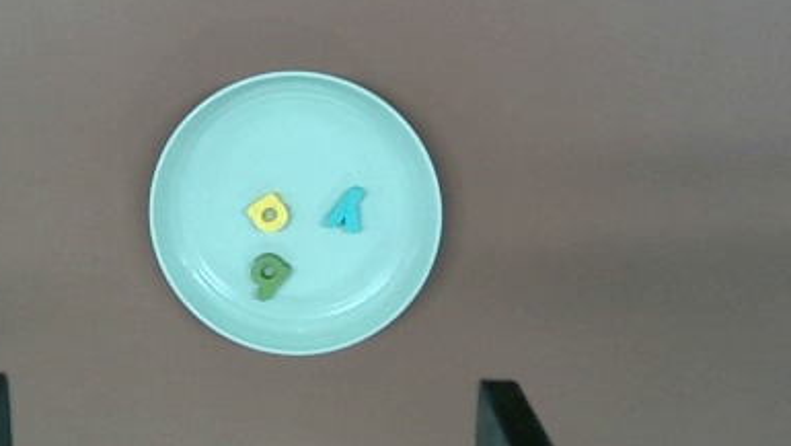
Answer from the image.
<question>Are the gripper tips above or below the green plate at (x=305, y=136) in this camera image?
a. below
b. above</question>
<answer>a</answer>
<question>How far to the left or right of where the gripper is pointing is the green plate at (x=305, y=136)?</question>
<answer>16 millimeters to the right</answer>
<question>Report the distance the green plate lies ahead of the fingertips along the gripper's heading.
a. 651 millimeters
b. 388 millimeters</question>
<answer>b</answer>
